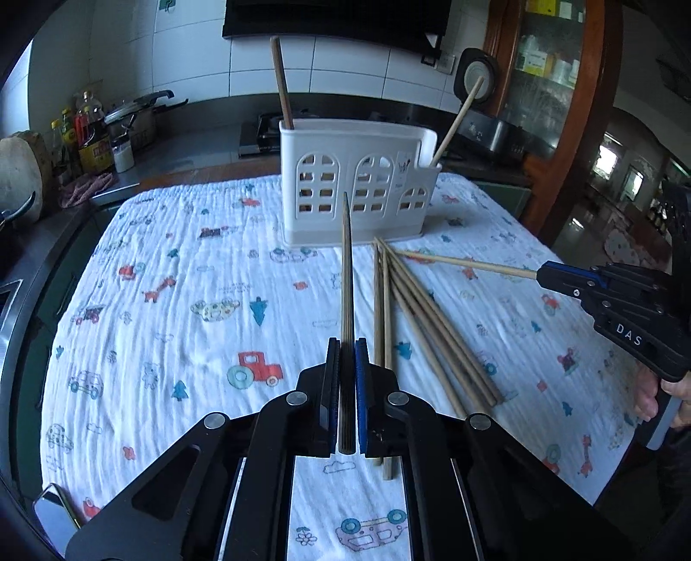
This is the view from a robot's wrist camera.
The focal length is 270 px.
Prompt: Can you estimate how far the white holder located at (358,190) is from the point at (295,92)? Tell me briefly.
Response: Roughly 908 millimetres in a straight line.

Prompt: Can you estimate how far the point at (211,221) is from the point at (551,319)? Tell me briefly.
Response: Roughly 491 millimetres in a straight line.

Prompt: Can you estimate how far the point at (205,314) is from the point at (569,357)? Tell me briefly.
Response: Roughly 413 millimetres in a straight line.

